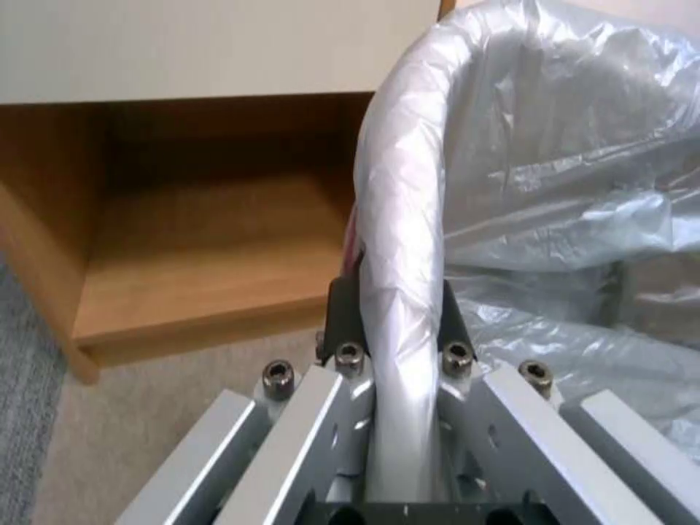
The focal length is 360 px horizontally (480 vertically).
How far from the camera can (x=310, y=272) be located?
47.8 centimetres

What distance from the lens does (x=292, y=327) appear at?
506 millimetres

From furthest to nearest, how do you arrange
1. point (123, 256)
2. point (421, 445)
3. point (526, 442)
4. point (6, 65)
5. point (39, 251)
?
point (123, 256), point (39, 251), point (6, 65), point (421, 445), point (526, 442)

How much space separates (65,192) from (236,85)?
278mm

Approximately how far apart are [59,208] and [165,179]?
0.170 meters

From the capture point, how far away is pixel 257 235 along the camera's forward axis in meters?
0.504

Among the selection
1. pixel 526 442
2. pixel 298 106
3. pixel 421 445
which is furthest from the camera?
pixel 298 106

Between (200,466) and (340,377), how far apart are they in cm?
3.4

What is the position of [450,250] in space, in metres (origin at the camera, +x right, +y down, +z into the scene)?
(0.057, -0.005, 0.201)

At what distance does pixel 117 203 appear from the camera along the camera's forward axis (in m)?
0.508

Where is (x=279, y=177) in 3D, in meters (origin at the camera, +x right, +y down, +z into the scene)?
(-0.115, -0.104, 0.578)

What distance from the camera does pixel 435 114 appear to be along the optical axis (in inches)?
4.73

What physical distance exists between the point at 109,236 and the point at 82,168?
71 mm

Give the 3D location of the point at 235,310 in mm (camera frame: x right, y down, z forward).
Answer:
(-141, 44, 435)

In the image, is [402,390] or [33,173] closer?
[402,390]

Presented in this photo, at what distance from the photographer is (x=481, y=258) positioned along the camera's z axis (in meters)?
0.204

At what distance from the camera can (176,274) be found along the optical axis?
1.488 ft

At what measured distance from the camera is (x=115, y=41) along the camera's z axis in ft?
0.741

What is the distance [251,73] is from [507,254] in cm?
20.3

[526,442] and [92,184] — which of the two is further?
[92,184]

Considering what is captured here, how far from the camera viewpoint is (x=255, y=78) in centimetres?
26.8

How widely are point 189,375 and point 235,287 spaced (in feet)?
0.355

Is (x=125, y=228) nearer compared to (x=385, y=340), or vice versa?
(x=385, y=340)
